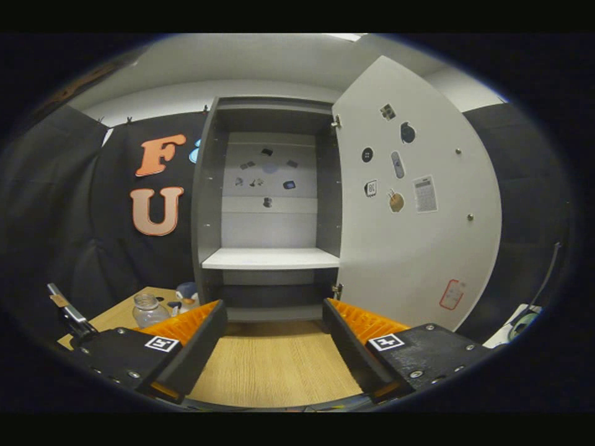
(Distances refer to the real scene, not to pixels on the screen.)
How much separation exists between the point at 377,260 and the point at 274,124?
0.68 meters

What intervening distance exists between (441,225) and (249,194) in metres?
0.67

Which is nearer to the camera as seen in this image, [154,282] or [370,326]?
[370,326]

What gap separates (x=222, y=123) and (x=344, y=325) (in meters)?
0.77

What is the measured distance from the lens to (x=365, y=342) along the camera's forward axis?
8.0cm

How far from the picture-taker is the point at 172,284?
78.5 centimetres

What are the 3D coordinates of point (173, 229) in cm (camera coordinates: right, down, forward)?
(-57.5, 3.2, 79.4)

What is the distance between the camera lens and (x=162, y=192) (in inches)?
30.99

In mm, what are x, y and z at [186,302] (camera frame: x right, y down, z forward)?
(-339, 283, 497)

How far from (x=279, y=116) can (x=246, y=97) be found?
0.15m

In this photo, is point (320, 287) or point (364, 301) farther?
point (320, 287)

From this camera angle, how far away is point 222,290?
2.279 ft

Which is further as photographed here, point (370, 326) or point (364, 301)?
point (364, 301)

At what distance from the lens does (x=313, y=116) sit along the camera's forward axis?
0.63 metres

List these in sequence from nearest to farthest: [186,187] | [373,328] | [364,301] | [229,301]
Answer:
[373,328]
[364,301]
[229,301]
[186,187]

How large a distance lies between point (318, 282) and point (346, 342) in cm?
72.4

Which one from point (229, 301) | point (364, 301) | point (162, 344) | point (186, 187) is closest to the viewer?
point (162, 344)

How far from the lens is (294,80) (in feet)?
4.69

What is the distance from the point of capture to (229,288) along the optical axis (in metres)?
0.73

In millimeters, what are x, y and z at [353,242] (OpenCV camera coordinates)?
(138, 53, 467)

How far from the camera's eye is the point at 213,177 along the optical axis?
1.828 feet

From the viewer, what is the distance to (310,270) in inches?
33.54

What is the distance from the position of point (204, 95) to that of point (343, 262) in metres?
1.53
